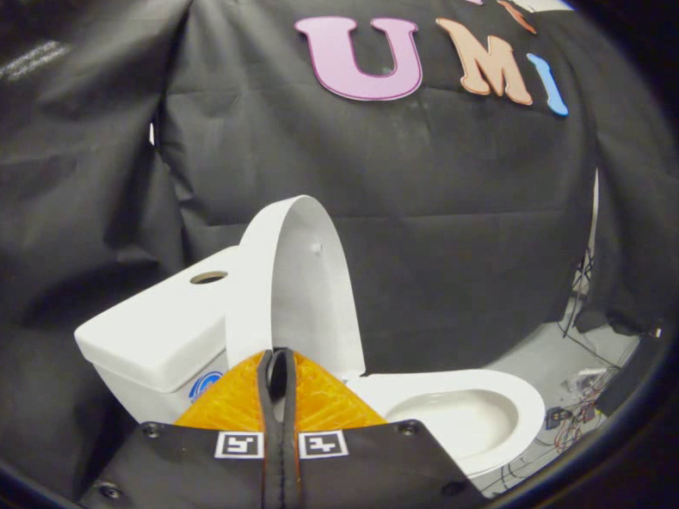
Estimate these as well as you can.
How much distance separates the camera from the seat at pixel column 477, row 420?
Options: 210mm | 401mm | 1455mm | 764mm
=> 401mm
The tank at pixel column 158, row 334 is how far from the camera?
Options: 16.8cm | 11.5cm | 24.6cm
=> 16.8cm
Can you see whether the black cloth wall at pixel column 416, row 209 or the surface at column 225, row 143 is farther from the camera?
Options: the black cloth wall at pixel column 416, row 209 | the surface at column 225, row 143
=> the black cloth wall at pixel column 416, row 209
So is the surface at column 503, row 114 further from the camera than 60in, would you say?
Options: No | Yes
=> No
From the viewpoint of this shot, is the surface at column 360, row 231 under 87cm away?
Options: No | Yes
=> Yes
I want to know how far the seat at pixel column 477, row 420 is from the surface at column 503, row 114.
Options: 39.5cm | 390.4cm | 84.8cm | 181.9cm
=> 84.8cm
